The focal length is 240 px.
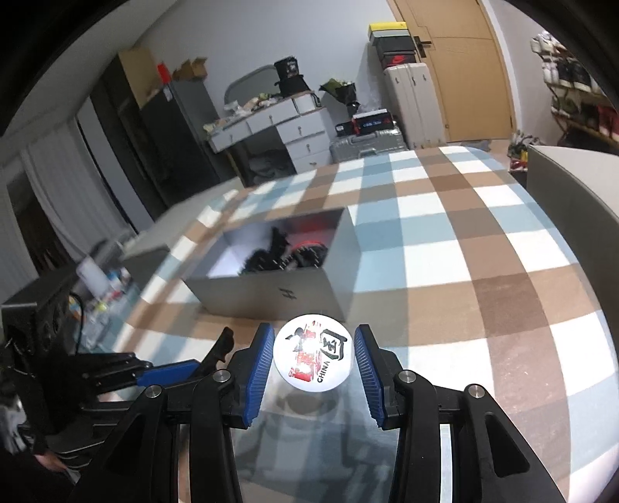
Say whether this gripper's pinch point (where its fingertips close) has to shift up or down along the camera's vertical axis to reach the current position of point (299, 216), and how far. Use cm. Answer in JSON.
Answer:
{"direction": "up", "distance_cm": 9.5}

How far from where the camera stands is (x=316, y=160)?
167.3 centimetres

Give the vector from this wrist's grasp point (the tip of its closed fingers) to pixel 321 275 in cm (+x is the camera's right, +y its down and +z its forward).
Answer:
(0.3, -3.2, 4.6)

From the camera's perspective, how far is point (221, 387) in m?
0.07

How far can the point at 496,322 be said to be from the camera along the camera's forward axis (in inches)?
5.74

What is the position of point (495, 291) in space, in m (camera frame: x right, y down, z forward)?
(0.159, 0.020, 0.166)

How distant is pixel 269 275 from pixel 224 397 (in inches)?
5.10

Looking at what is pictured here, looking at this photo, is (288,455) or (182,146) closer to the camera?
(288,455)

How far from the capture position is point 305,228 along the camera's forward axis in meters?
0.27

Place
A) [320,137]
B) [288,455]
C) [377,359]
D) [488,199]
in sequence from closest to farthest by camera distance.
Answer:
[377,359], [288,455], [488,199], [320,137]

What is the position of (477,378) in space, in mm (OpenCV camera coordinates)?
(111, 76, 124)

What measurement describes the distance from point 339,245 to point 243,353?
135 millimetres

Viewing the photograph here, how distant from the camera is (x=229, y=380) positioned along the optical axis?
7.2 cm

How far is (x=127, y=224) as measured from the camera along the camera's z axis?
8.082 feet

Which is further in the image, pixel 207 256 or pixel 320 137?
pixel 320 137

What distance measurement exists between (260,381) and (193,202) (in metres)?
0.78

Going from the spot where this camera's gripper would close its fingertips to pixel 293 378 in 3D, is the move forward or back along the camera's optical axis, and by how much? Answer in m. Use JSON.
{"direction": "back", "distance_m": 0.023}

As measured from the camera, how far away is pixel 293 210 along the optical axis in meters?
0.44

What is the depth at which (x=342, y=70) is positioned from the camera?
4.818 ft

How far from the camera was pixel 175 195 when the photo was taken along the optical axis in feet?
7.13

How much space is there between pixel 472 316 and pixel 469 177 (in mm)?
285

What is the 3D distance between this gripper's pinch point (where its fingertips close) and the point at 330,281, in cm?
5.9

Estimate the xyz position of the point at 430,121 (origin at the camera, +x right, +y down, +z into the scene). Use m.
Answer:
(0.763, -0.978, 1.233)

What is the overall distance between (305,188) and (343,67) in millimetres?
1779

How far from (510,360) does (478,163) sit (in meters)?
0.39

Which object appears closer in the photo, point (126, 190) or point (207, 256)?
point (207, 256)

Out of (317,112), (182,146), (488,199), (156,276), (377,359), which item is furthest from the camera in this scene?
(182,146)
